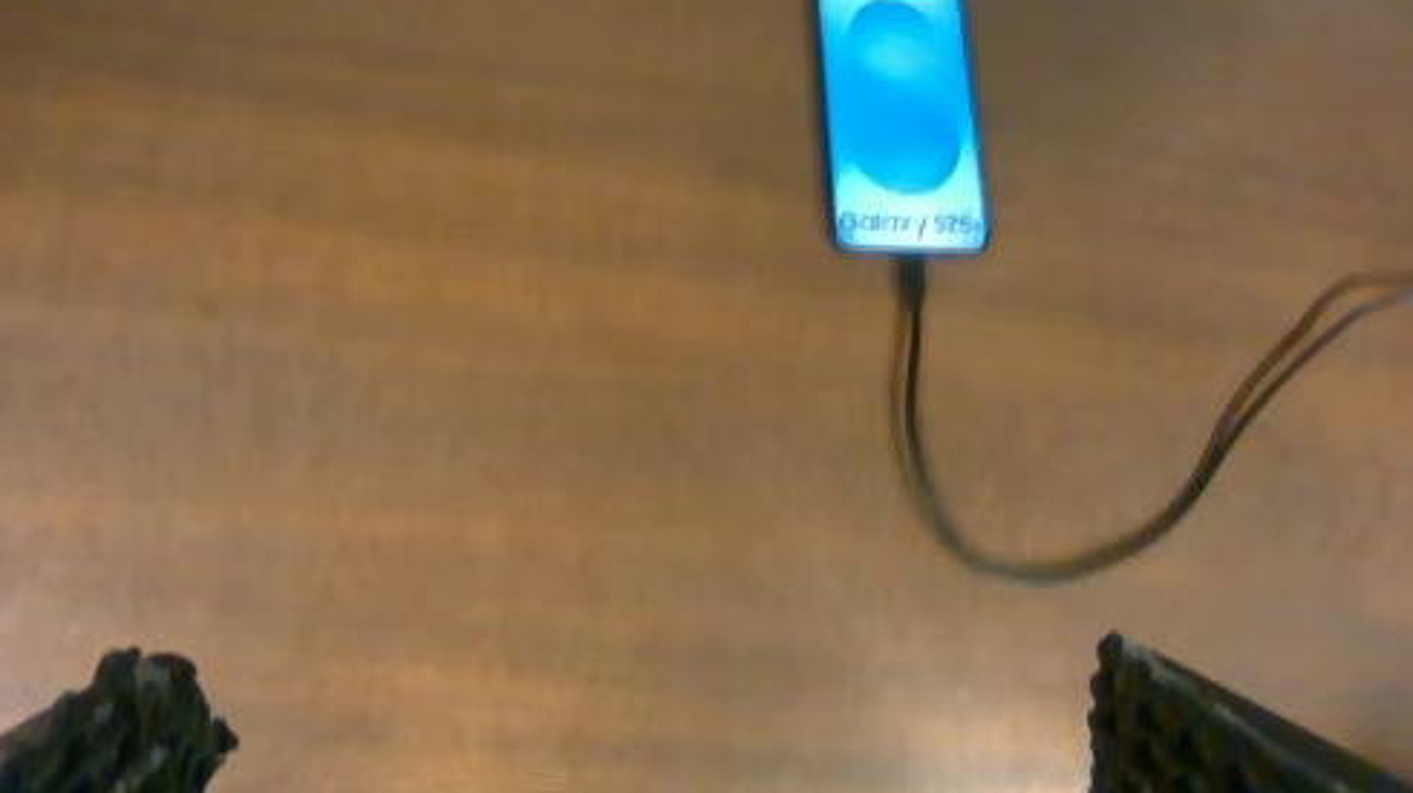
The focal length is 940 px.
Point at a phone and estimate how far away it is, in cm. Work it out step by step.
Pixel: (909, 206)
Edge pixels: (825, 102), (972, 91)
Size in the image = √((972 - 825)² + (102 - 91)²) = 147 px
True size ≈ 7.4 cm
Depth = focal length · true size / size in the image = 940 · 7.4 / 147 = 47.3 cm
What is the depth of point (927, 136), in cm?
44.1
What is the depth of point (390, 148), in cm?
40.7
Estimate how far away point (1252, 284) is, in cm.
46.2
